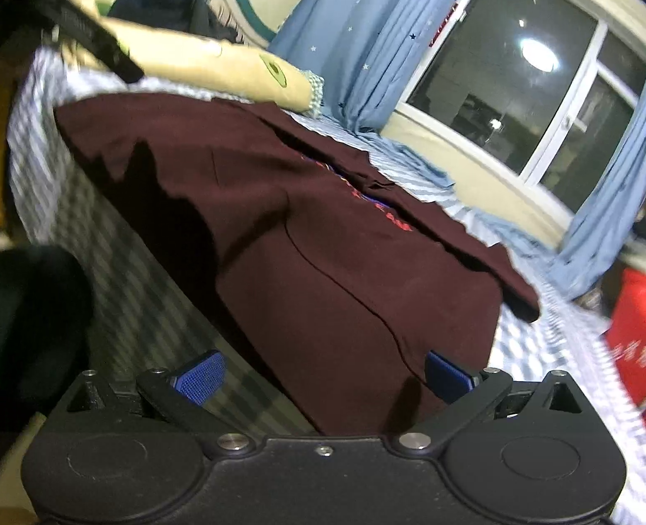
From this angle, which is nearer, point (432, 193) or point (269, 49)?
point (432, 193)

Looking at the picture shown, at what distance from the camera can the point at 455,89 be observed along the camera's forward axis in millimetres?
1453

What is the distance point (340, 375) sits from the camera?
0.14m

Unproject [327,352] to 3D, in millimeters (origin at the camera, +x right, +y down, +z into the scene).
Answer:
(2, 43, 143)

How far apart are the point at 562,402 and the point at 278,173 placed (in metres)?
0.25

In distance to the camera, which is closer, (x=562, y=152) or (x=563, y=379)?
(x=563, y=379)

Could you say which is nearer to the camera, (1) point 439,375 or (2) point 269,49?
(1) point 439,375

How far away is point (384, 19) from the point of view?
1281 mm

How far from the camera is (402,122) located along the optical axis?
1518 mm

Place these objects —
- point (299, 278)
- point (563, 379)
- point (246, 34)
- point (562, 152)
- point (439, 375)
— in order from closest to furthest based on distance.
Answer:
point (563, 379) < point (439, 375) < point (299, 278) < point (562, 152) < point (246, 34)

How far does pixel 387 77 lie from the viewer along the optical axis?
1317 mm

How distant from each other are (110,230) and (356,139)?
4.167 ft

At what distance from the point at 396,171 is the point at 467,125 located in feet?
2.96

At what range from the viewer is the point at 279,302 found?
0.501 ft

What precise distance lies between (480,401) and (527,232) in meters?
1.52

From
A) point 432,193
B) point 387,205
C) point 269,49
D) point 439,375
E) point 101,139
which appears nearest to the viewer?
point 439,375

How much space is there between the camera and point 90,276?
11.29 inches

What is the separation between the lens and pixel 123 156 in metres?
0.19

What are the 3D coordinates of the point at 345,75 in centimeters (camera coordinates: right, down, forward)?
(12.1, -102.6, 147.4)

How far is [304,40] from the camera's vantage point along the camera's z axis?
1.55 meters

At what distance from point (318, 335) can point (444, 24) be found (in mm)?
1944

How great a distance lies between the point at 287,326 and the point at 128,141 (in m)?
0.20

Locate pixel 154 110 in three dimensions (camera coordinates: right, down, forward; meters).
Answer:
(-0.182, -0.167, 0.270)
